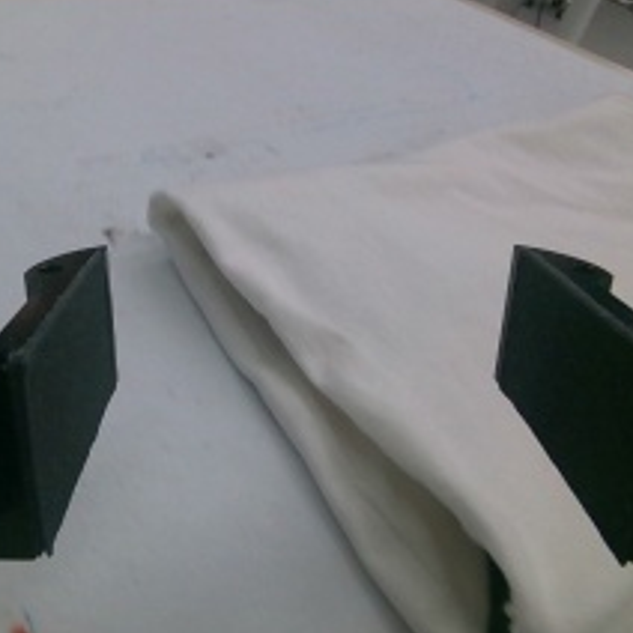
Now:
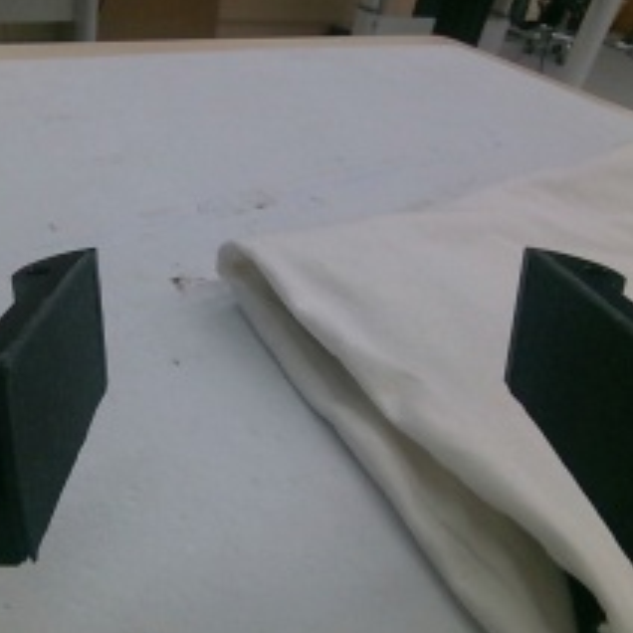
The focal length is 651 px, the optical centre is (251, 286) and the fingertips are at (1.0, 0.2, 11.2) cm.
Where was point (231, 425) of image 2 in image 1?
[147, 386]
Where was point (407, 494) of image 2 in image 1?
[326, 462]
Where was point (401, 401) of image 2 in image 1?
[327, 364]
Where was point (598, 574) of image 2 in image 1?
[510, 549]
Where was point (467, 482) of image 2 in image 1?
[388, 451]
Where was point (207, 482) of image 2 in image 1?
[113, 445]
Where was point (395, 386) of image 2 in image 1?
[322, 348]
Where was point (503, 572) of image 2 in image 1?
[418, 545]
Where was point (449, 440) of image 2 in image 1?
[374, 407]
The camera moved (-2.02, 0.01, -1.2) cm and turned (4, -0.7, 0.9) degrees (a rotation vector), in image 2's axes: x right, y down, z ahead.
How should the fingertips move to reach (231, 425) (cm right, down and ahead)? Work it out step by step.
Same point in image 1: (147, 386)
Lens distortion: small
With the camera's turn undone = (147, 386) rotated by (-4, 0.7, -0.9) degrees = (156, 434)
Shift in x = 156 - 231 = -75 px
Pixels from centre = 156 - 251 = -95 px
Depth = (focal length · move right - pixels from centre · move ahead) / shift = (651 · (-2.02) - (-95) · (-1.2)) / (-75) = (-1315.02 - 114) / (-75) = -1429.02 / (-75) = 19.1 cm
Right of the camera = (x - centre x) · depth / focal length = (231 - 251) · 19.1 / 651 = -0.6 cm
Down from the camera = (y - centre y) · depth / focal length = (425 - 286) · 19.1 / 651 = 4.1 cm
From the fingertips = (right, down, depth) - fingertips = (-0.6, 4.1, 19.1) - (1.0, 0.2, 11.2) = (-1.6, 3.9, 7.9) cm
Would closing now pinch that exact spot? no
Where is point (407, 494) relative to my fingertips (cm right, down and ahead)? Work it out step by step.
Same point in image 1: (326, 462)
Lens distortion: small
With the camera's turn undone = (326, 462) rotated by (-4, 0.7, -0.9) degrees = (339, 511)
Shift in x = 339 - 407 = -68 px
Pixels from centre = 339 - 251 = 88 px
Depth = (focal length · move right - pixels from centre · move ahead) / shift = (651 · (-2.02) - 88 · (-1.2)) / (-68) = (-1315.02 - (-105.6)) / (-68) = -1209.42 / (-68) = 17.8 cm
Right of the camera = (x - centre x) · depth / focal length = (407 - 251) · 17.8 / 651 = 4.3 cm
Down from the camera = (y - centre y) · depth / focal length = (494 - 286) · 17.8 / 651 = 5.7 cm
From the fingertips = (right, down, depth) - fingertips = (4.3, 5.7, 17.8) - (1.0, 0.2, 11.2) = (3.3, 5.5, 6.6) cm
Would closing now pinch that exact spot? no
